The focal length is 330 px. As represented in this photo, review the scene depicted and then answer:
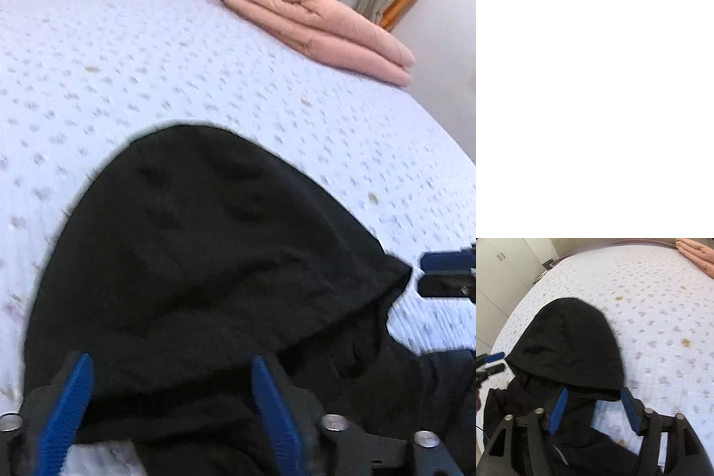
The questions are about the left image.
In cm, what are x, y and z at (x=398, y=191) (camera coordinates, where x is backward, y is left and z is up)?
(-48.9, -26.2, 7.9)

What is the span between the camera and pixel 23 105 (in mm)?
310

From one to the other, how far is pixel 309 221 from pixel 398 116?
74.1cm

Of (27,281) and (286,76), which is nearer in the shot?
(27,281)

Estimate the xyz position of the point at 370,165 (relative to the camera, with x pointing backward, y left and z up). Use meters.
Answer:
(-0.499, -0.217, 0.119)

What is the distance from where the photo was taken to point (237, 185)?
0.875 feet

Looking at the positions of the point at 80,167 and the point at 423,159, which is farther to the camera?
the point at 423,159

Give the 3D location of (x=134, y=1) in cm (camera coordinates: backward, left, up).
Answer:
(-75.3, 25.8, 71.2)

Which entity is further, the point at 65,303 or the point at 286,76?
the point at 286,76

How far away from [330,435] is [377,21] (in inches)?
89.77

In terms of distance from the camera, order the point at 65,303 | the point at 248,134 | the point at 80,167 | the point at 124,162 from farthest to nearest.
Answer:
the point at 248,134, the point at 80,167, the point at 124,162, the point at 65,303

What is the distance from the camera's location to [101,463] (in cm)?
14.3

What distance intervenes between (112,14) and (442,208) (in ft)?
2.688

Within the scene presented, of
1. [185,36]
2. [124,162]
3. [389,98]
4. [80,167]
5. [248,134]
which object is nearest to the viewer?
[124,162]

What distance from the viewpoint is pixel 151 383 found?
155mm

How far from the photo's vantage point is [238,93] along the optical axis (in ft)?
1.582

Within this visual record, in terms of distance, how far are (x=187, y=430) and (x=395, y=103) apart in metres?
1.049

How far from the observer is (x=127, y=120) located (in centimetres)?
34.5

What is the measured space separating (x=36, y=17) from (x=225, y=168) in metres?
0.672

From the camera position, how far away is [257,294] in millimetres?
224

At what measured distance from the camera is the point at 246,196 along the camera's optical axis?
26.7cm

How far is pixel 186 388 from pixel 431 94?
2.121 m

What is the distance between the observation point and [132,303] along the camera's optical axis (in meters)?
0.173
